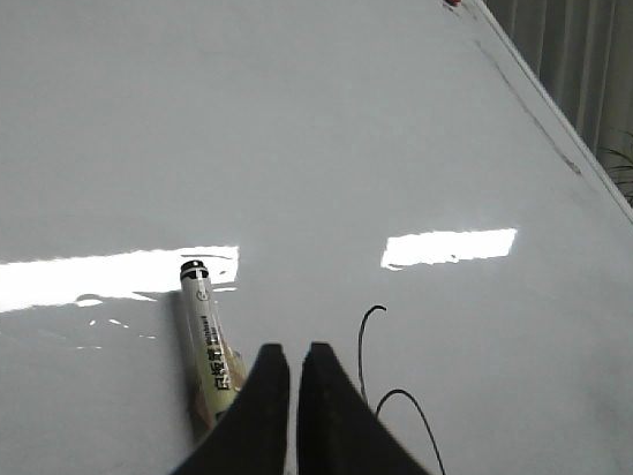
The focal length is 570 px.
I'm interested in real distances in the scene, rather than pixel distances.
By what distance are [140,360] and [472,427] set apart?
0.203 meters

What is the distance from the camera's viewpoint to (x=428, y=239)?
428 millimetres

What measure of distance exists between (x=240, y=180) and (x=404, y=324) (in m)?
0.140

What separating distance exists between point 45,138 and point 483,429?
0.307 metres

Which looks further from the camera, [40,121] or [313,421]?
[40,121]

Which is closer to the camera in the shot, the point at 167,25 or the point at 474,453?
the point at 474,453

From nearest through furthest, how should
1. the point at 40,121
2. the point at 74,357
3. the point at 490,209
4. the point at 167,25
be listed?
1. the point at 74,357
2. the point at 40,121
3. the point at 167,25
4. the point at 490,209

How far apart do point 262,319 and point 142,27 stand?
0.764 ft

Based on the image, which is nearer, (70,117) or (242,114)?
(70,117)

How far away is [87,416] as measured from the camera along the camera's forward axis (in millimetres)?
253

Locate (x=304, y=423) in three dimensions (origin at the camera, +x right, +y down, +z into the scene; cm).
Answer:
(-0.2, 3.2, 9.9)

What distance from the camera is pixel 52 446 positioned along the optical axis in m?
0.240

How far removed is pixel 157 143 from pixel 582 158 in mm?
519

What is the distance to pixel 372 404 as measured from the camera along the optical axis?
1.059 ft

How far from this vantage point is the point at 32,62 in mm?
336

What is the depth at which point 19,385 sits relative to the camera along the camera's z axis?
0.245m

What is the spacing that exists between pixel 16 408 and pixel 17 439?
1.3 centimetres

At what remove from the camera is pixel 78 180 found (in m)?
0.304

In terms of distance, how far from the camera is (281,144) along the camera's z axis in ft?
1.324

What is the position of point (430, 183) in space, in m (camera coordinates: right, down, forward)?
(0.094, -0.044, 0.471)

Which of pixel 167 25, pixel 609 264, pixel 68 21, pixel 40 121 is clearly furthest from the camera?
pixel 609 264

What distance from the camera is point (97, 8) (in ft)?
1.267

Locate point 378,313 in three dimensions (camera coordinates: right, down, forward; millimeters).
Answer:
(39, 48, 362)
